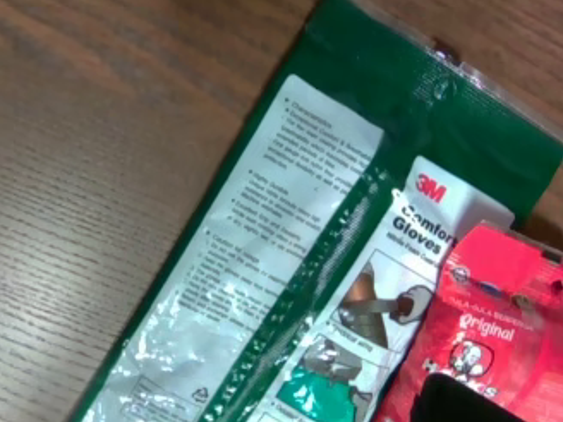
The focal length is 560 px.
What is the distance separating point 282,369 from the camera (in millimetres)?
271

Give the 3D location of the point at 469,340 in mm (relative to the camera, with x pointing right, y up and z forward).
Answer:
(82, -58, 268)

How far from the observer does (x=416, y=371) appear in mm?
279

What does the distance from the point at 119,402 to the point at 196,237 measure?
0.092 meters

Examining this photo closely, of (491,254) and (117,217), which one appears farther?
(491,254)

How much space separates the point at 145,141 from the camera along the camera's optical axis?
9.79 inches

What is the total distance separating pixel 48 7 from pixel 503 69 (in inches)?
8.18

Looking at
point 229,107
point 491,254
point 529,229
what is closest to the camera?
point 229,107

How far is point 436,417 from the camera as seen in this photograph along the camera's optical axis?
0.302 feet

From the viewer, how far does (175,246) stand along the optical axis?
0.262m

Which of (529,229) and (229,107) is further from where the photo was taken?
(529,229)

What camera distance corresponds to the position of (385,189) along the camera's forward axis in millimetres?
264

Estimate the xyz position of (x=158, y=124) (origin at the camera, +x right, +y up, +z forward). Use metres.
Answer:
(-0.056, 0.039, 0.248)

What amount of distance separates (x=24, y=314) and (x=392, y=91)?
0.664ft

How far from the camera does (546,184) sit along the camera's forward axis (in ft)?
0.960

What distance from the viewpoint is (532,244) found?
0.919 ft

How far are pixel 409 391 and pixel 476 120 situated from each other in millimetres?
131

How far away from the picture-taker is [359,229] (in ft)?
0.866

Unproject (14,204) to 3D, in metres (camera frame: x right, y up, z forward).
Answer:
(-0.124, 0.003, 0.242)

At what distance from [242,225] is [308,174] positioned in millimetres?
37

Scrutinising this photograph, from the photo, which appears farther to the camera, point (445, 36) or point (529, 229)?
point (529, 229)

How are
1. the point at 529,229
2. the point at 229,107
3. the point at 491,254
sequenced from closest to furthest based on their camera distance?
the point at 229,107
the point at 491,254
the point at 529,229
